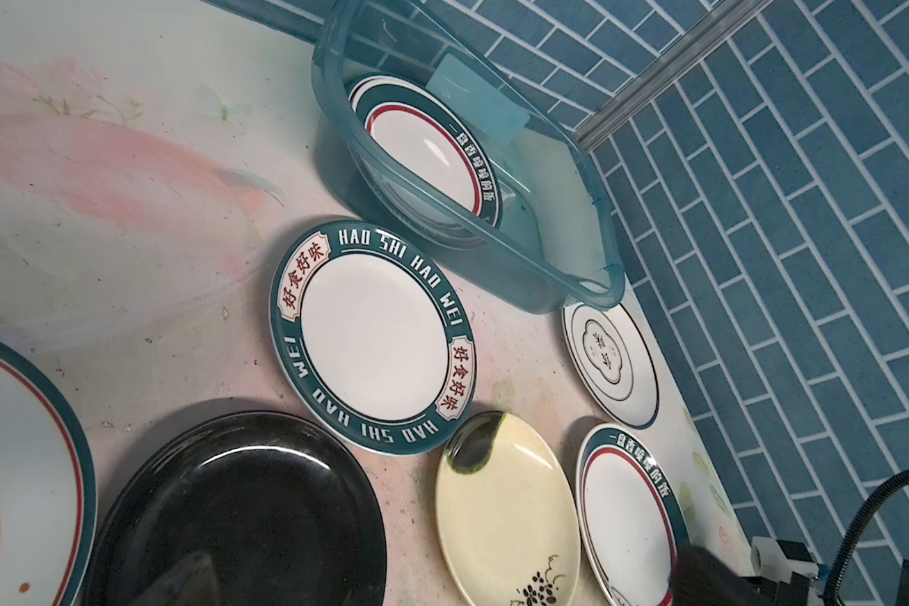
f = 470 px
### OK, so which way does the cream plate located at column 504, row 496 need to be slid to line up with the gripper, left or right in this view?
left

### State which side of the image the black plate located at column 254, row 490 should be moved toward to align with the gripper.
right

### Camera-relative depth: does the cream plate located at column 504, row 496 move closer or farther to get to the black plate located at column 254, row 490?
closer

